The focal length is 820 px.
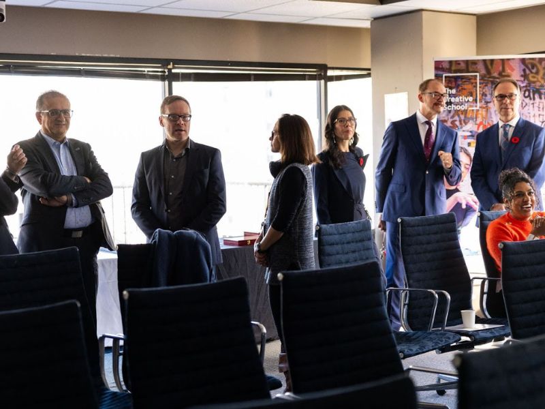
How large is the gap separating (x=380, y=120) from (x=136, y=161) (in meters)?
2.41

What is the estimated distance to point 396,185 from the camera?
19.0 ft

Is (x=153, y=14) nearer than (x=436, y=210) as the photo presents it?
No

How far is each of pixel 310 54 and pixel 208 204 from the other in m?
4.27

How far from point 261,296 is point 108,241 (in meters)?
1.56

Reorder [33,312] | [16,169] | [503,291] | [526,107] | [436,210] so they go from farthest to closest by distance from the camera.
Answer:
1. [526,107]
2. [436,210]
3. [16,169]
4. [503,291]
5. [33,312]

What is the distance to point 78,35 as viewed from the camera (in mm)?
7227

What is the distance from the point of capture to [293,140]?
408 cm

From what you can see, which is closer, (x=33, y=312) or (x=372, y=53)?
(x=33, y=312)

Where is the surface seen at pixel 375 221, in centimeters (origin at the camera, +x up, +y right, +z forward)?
(-17, 105, 837)

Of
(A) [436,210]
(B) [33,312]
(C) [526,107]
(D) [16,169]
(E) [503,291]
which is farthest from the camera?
(C) [526,107]

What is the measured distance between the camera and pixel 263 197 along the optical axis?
8414 mm

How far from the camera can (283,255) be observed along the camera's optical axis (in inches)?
163

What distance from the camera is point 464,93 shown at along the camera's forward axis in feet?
23.8

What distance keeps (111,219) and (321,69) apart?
8.70 feet

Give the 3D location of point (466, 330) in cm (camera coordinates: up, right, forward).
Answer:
(-67, 103, 434)

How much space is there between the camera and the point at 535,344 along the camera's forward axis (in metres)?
1.92

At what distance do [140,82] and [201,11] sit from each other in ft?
2.93

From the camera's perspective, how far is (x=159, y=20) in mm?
7617

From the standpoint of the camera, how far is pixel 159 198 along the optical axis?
457 cm

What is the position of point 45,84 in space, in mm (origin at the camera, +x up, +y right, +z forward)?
(1049, -1988, 7203)

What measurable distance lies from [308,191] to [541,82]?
3.80 metres
